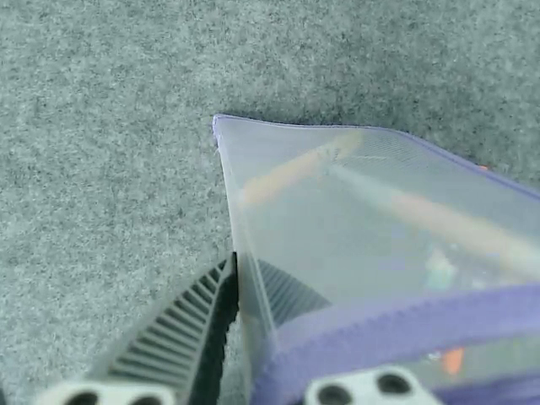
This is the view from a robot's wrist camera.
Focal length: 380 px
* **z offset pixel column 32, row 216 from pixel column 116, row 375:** 0.18 m
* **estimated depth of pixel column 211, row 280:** 0.11 m
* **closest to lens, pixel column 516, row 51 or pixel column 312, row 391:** Pixel column 312, row 391
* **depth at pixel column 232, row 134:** 0.26 m
